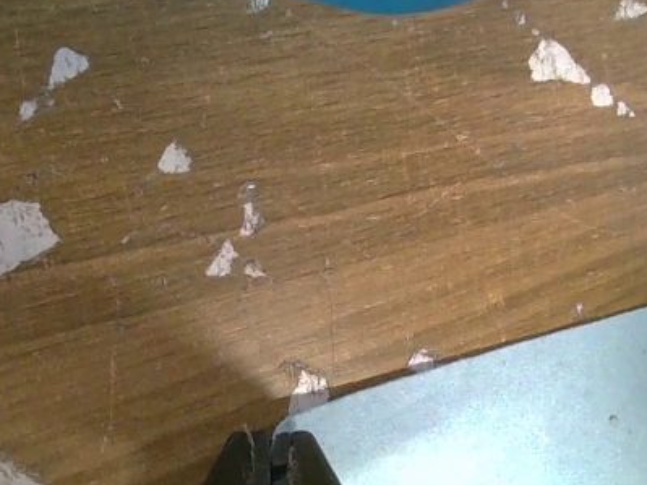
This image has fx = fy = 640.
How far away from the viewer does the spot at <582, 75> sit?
approx. 114 millimeters
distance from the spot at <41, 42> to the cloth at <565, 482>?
approx. 118 millimeters
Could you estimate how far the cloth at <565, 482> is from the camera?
approx. 125 millimeters
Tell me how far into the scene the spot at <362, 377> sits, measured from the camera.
approx. 103 millimeters
